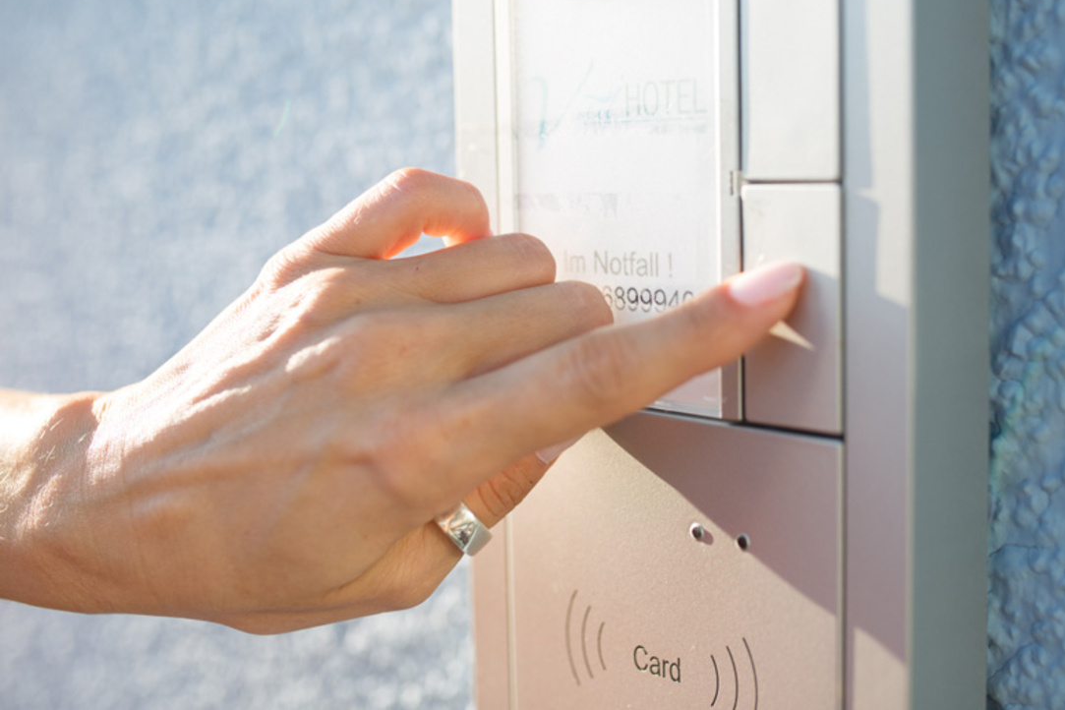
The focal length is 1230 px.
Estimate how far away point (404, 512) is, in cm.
25.3
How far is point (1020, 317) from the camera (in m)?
0.287
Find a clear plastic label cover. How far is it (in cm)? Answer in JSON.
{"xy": [621, 132], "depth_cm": 26.9}
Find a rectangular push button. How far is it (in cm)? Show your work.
Pixel: (813, 316)
Edges: (795, 184), (800, 427)
Apparent span = sqrt((800 - 795)**2 + (427 - 184)**2) = 243 px
Real span ~ 4.9 cm
Distance from the camera = focal length * real span / apparent span = 1230 * 4.9 / 243 = 24.8 cm
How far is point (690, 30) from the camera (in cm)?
25.7
